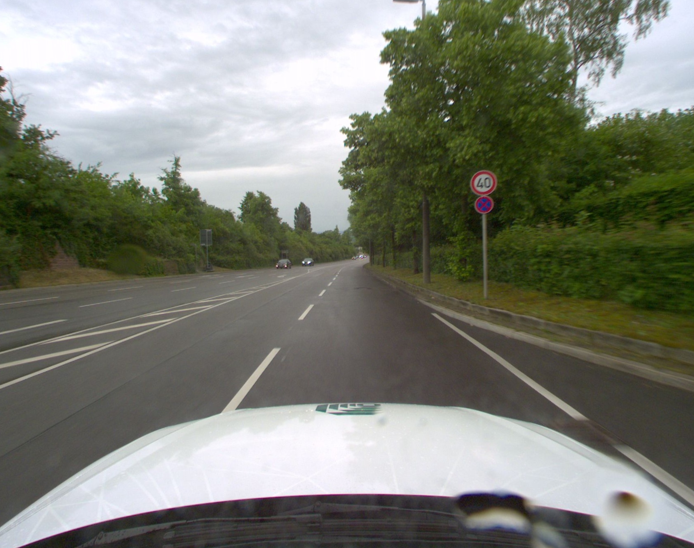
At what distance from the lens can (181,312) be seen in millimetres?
11156

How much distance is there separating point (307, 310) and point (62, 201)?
65.3ft

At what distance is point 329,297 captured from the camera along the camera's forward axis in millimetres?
14882

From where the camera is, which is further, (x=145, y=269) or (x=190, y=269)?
(x=190, y=269)

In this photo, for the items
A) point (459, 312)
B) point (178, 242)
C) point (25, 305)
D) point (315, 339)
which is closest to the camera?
point (315, 339)

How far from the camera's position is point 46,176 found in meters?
21.5

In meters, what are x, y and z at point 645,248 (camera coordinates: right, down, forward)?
(4.36, -0.38, 5.85)

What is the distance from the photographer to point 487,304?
914 cm

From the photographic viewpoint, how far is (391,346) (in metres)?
6.64

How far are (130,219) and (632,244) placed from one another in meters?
32.5

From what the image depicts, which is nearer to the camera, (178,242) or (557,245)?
(557,245)

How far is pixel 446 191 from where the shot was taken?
42.5 ft

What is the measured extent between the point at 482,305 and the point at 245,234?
47.6 meters

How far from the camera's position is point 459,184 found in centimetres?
1190

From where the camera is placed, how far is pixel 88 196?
1054 inches

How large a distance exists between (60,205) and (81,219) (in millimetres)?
3960

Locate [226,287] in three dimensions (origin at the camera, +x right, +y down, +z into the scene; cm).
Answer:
(-630, 67, 2076)

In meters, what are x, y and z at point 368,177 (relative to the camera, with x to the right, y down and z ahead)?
(1.23, -5.57, 22.84)

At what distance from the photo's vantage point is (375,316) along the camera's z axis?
32.2ft

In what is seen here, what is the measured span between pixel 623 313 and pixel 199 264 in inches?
1584

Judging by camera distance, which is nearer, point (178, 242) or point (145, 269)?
point (145, 269)

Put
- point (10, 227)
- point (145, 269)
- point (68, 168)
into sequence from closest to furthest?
point (10, 227) → point (68, 168) → point (145, 269)

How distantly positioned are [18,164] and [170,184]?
825 inches
